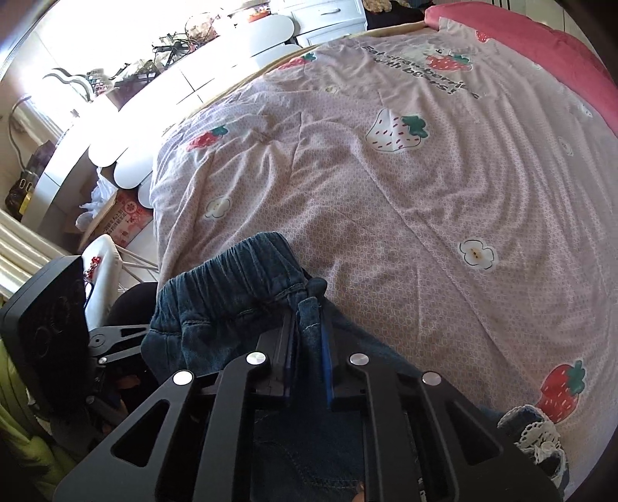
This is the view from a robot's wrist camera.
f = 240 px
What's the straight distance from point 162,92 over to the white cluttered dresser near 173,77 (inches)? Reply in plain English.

Around 3.6 inches.

